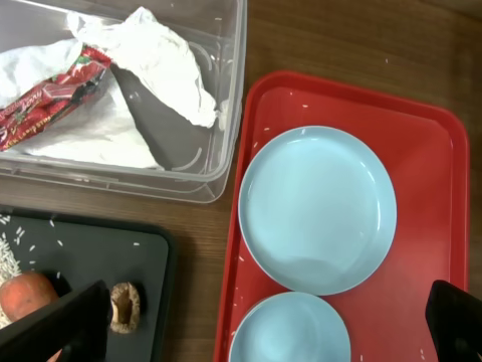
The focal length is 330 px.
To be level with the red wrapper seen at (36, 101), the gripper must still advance 21.3 centimetres.
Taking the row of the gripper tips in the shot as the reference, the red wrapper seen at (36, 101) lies above it.
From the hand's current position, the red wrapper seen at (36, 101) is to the left.
